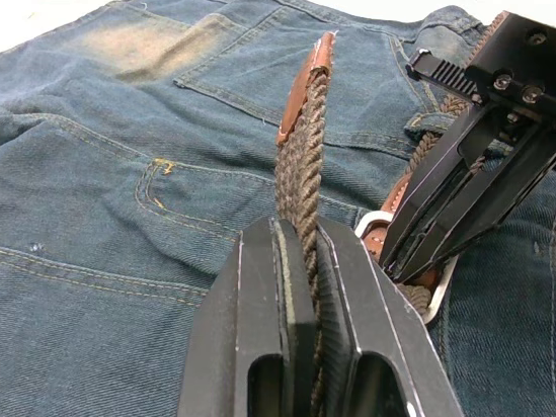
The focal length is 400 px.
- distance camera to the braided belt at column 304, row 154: 3.4 inches
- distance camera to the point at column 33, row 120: 10.8 inches
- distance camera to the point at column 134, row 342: 6.9 inches
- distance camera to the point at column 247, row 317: 2.4 inches
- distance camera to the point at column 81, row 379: 6.5 inches
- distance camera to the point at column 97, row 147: 10.4 inches
